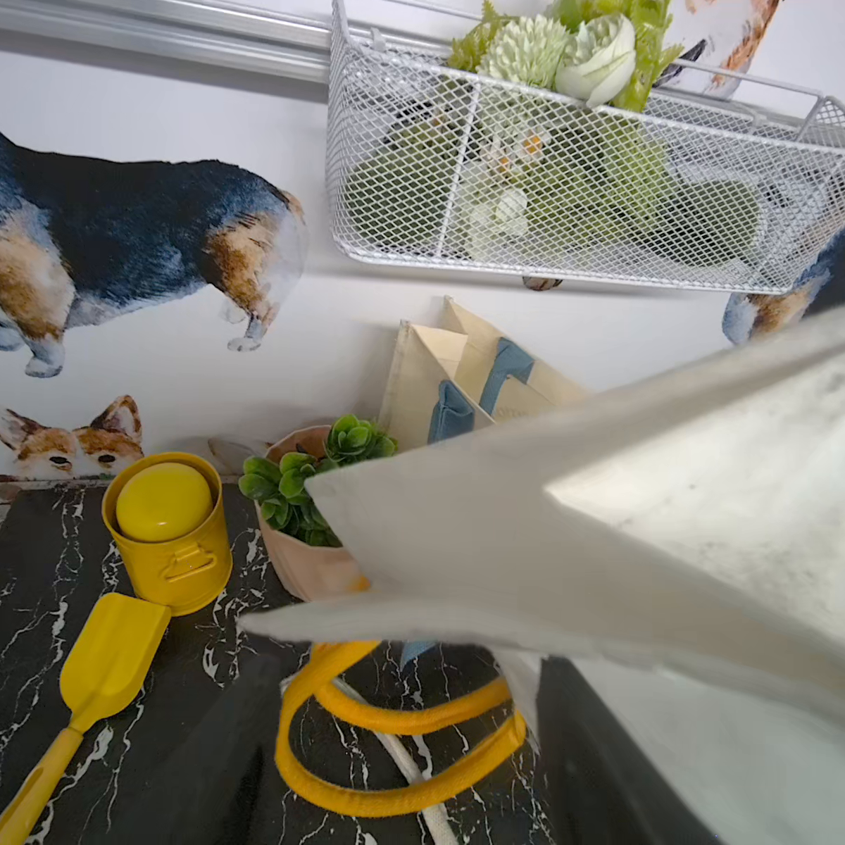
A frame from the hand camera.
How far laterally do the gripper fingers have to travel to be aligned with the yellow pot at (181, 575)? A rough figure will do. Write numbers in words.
left by twenty centimetres
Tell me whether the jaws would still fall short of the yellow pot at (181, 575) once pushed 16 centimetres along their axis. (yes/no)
yes
